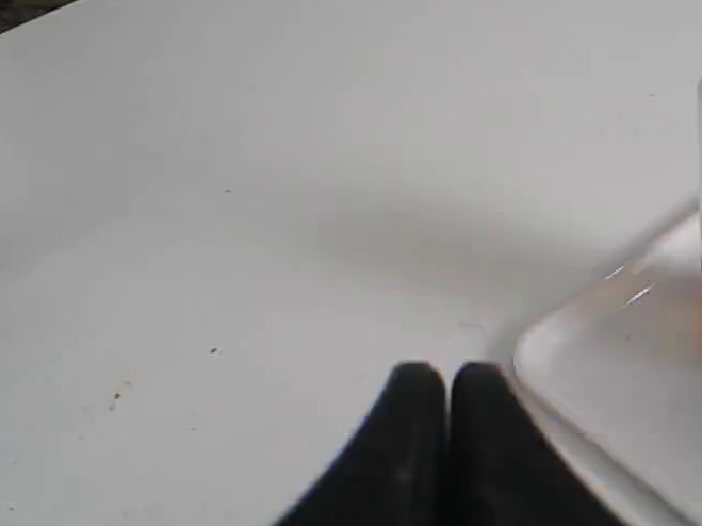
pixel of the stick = not in frame
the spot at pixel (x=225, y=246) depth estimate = 25.3 in
